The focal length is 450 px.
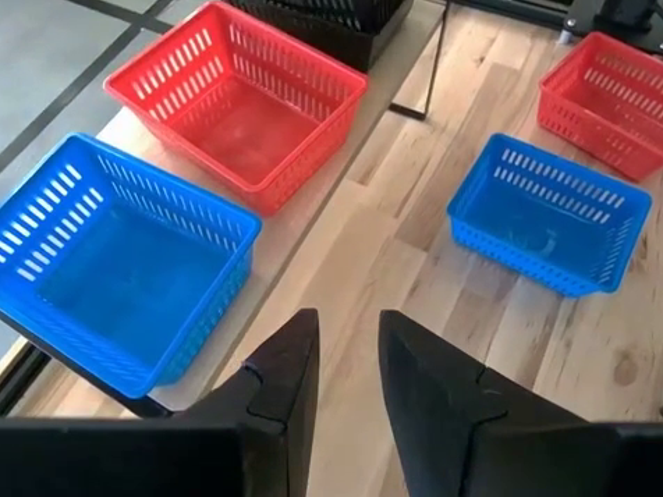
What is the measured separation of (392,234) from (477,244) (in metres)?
0.09

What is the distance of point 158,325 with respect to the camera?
0.29 m

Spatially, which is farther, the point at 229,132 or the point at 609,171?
the point at 609,171

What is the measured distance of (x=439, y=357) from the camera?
0.08m

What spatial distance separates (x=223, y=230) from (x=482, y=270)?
0.28m

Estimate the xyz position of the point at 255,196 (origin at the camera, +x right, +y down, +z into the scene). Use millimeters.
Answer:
(-46, -31, 273)

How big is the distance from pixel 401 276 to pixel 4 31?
8.007 ft

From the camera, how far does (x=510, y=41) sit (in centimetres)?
60.2

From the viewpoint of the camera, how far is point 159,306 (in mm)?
293

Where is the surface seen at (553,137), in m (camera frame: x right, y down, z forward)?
(0.255, -0.128, 0.526)

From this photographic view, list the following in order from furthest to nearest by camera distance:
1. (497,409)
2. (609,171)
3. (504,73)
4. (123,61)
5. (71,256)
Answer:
(123,61) → (504,73) → (609,171) → (71,256) → (497,409)

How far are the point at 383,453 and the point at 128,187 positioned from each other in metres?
0.29

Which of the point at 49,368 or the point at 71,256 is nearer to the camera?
the point at 71,256

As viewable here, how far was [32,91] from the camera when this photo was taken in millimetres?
1827

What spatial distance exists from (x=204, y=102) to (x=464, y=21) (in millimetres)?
429

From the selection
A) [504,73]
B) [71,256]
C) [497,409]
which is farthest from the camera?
[504,73]

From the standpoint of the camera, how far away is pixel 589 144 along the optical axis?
0.50 meters

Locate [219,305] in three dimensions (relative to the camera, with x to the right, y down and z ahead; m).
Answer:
(-0.066, 0.034, 0.264)

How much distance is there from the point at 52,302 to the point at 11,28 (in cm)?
239.6

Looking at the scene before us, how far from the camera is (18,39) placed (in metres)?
1.98

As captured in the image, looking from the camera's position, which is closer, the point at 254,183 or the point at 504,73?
the point at 254,183

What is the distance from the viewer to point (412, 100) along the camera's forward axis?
560mm

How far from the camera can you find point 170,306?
0.29m
